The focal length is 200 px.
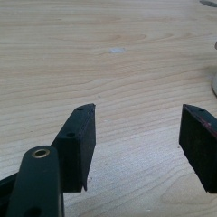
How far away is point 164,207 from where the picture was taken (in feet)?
0.404

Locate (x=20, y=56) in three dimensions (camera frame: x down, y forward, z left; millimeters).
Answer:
(-57, 221, 97)

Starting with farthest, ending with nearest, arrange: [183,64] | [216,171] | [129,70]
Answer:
[183,64], [129,70], [216,171]

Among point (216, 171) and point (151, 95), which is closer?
point (216, 171)

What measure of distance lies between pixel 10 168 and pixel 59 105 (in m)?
0.065

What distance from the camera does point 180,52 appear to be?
10.66 inches

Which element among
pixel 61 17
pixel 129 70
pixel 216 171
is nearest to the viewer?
pixel 216 171

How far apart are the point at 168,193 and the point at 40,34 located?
23.9 cm

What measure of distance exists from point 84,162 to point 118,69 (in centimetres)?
16.3

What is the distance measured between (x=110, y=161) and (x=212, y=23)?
365 millimetres

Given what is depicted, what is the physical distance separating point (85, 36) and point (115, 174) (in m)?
0.202

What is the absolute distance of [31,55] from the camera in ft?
0.737

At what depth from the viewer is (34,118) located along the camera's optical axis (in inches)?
6.42

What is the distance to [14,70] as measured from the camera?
204mm

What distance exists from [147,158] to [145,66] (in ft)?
0.415

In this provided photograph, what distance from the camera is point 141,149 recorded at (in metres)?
0.152

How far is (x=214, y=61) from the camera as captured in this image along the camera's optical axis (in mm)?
266

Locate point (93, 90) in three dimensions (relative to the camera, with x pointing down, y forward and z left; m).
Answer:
(-0.017, 0.194, 0.014)

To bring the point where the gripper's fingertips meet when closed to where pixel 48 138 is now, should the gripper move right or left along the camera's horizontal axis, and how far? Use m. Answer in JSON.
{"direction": "left", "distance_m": 0.061}

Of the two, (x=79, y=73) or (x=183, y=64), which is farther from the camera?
(x=183, y=64)

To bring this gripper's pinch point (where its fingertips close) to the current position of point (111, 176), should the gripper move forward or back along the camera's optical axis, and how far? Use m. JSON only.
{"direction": "forward", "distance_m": 0.022}

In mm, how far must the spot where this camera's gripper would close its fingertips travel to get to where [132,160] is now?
45

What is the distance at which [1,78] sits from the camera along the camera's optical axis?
0.193m

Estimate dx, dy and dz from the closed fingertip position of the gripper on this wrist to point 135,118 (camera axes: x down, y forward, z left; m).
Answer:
(0.001, 0.062, -0.008)

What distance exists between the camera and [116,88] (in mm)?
200

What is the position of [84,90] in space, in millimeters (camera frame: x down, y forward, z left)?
(-17, 193, 23)
